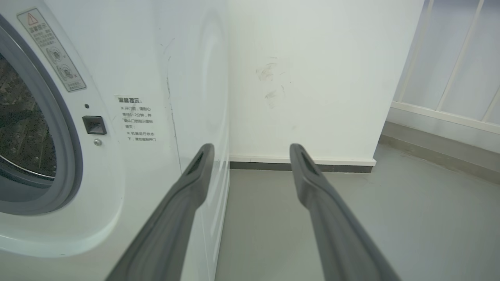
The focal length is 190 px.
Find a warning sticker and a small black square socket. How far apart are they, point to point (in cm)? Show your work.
Warning sticker: pixel (50, 49), depth: about 18.3 cm
Small black square socket: pixel (94, 125), depth: about 22.0 cm
Offset in the image plane: about 7.7 cm
Depth offset = 22.0 - 18.3 = 3.7 cm
Straight-line distance = sqrt(offset in the image plane^2 + depth offset^2) = sqrt(7.7^2 + 3.7^2) = 8.5 cm
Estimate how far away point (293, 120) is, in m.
0.85
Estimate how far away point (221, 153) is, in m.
0.58
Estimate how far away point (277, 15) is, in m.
0.69
